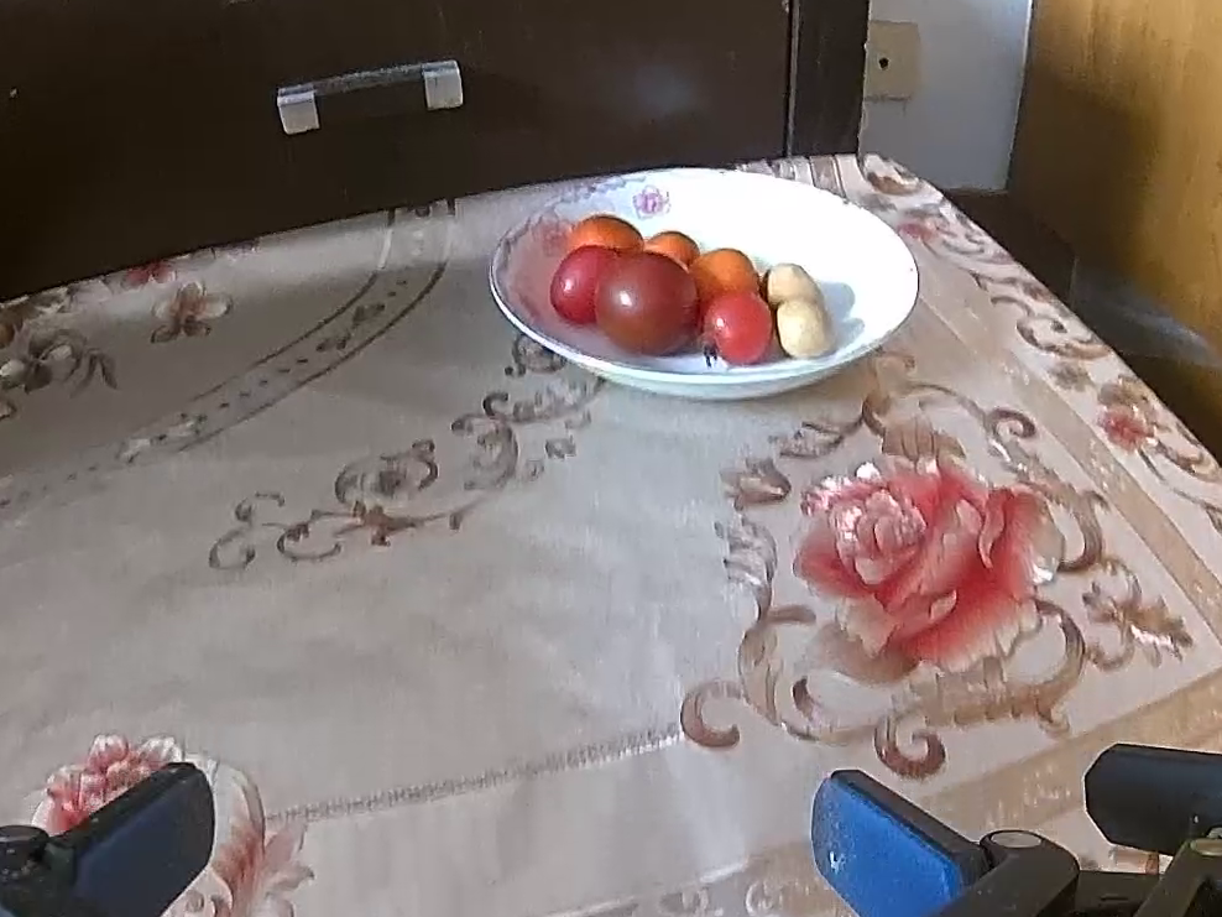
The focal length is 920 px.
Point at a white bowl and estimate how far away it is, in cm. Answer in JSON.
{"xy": [865, 269], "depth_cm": 37.8}
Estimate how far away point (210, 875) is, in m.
0.230
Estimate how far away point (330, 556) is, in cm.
31.5
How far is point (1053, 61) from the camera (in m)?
0.759
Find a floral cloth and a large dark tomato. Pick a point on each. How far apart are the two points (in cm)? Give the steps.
Floral cloth: at (515, 654), depth ≈ 27.9 cm
Large dark tomato: at (645, 302), depth ≈ 34.3 cm
Difference across the image ≈ 13.7 cm
Depth difference = 34.3 - 27.9 = 6.4 cm
Distance = sqrt(difference across the image^2 + depth difference^2) = sqrt(13.7^2 + 6.4^2) = 15.1 cm
